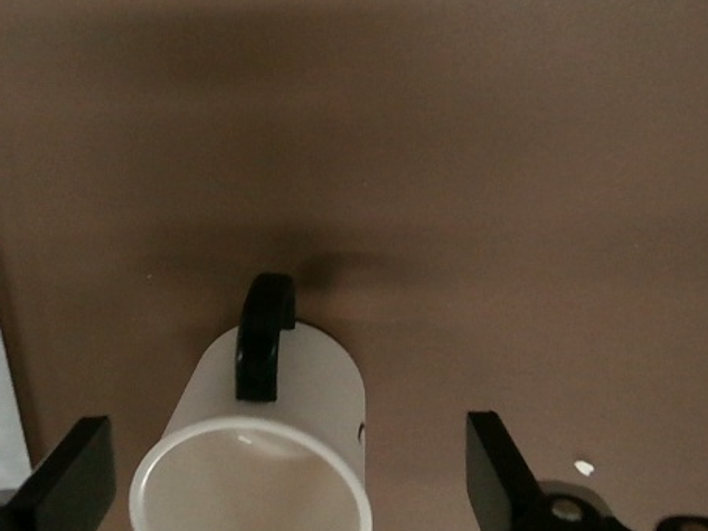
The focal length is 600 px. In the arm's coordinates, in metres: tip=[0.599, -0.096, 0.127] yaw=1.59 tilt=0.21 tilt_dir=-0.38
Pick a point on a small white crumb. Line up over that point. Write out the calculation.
Small white crumb: at (584, 466)
Where the gripper would land: (328, 243)
Gap right in the image: about 0.137 m
Gap up in the image: about -0.126 m
Image right, in the arm's axes = (cos(yaw), sin(yaw)) = (cos(1.59), sin(1.59)) = (-0.019, 1.000)
Image up, in the arm's axes = (-sin(yaw), cos(yaw)) = (-1.000, -0.019)
Move = gap right * image right + gap up * image up = 0.137 * (-0.019, 1.000) + (-0.126) * (-1.000, -0.019) = (0.123, 0.139) m
Target = tip + move = (0.599, -0.096) + (0.123, 0.139) = (0.722, 0.043) m
Length of the move = sqrt(0.123^2 + 0.139^2) = 0.186 m
Lined up to begin with (within 0.02 m)? 0.186 >= 0.02, so no
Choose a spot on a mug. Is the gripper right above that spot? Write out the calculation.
Mug: at (281, 451)
Where the gripper would land: (328, 243)
Gap right in the image: about -0.025 m
Gap up in the image: about -0.116 m
Image right, in the arm's axes = (cos(yaw), sin(yaw)) = (cos(1.59), sin(1.59)) = (-0.019, 1.000)
Image up, in the arm's axes = (-sin(yaw), cos(yaw)) = (-1.000, -0.019)
Move = gap right * image right + gap up * image up = -0.025 * (-0.019, 1.000) + (-0.116) * (-1.000, -0.019) = (0.116, -0.023) m
Target = tip + move = (0.599, -0.096) + (0.116, -0.023) = (0.715, -0.119) m
Length of the move = sqrt(0.116^2 + (-0.023)^2) = 0.118 m
Lined up (within 0.02 m)? 0.118 >= 0.02, so no
